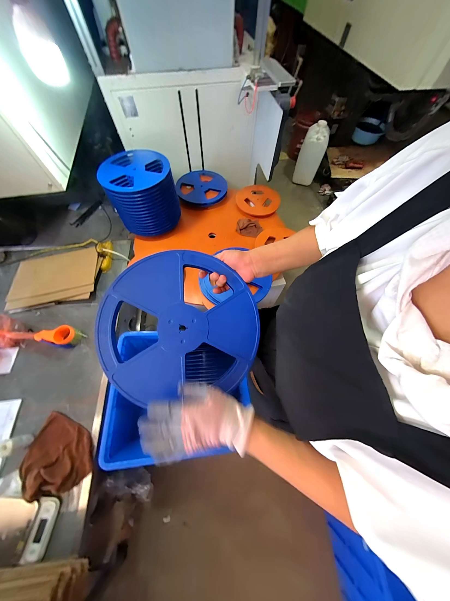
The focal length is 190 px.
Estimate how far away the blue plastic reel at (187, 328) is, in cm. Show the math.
Edges: (95, 328), (259, 328)
Physical size: about 34.1 cm
Apparent size = 259 - 95 = 164 px
Depth = focal length * physical size / apparent size = 190 * 34.1 / 164 = 39.5 cm
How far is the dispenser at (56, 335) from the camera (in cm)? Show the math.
Edges: (36, 332), (80, 341)
Physical size: about 20.2 cm
Apparent size = sqrt((80 - 36)^2 + (341 - 332)^2) = 45 px
Depth = focal length * physical size / apparent size = 190 * 20.2 / 45 = 85.3 cm
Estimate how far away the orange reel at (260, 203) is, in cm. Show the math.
Edges: (235, 201), (280, 201)
Physical size: about 28.1 cm
Apparent size = 280 - 235 = 45 px
Depth = focal length * physical size / apparent size = 190 * 28.1 / 45 = 118.6 cm
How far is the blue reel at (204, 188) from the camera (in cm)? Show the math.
Edges: (175, 188), (227, 188)
Physical size: about 33.1 cm
Apparent size = 227 - 175 = 52 px
Depth = focal length * physical size / apparent size = 190 * 33.1 / 52 = 120.9 cm
